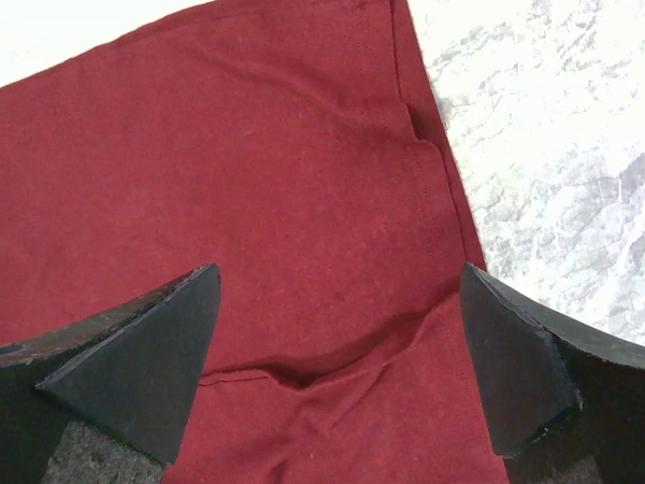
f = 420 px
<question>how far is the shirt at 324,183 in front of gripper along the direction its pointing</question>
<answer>10.2 centimetres.</answer>
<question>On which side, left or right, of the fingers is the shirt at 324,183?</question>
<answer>Should be left.</answer>
